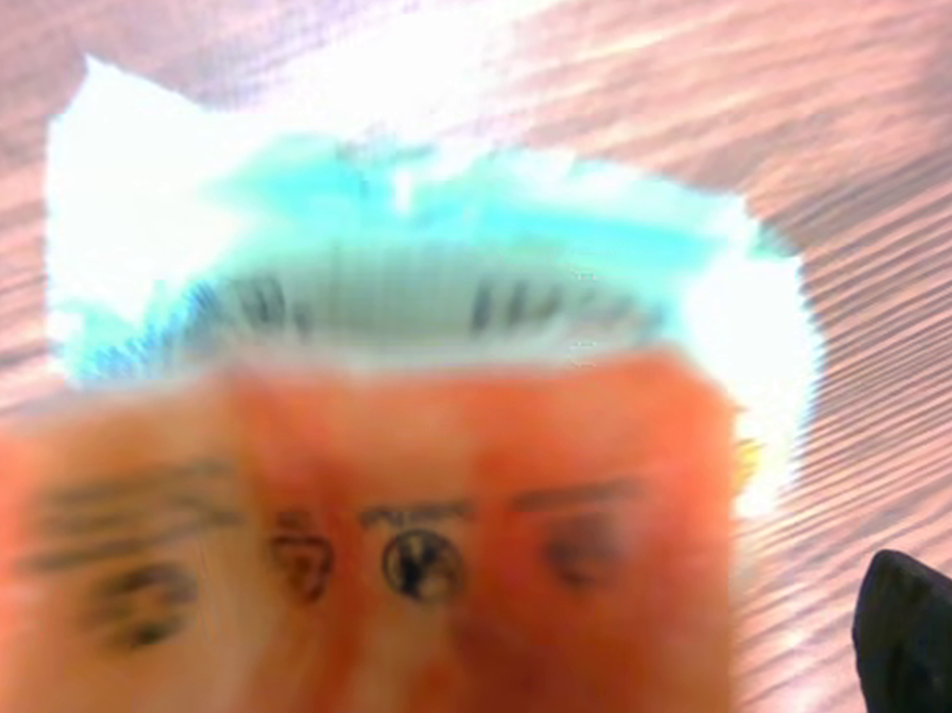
Estimate the straight-line distance from the gripper tips to the teal packet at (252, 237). 10.3 cm
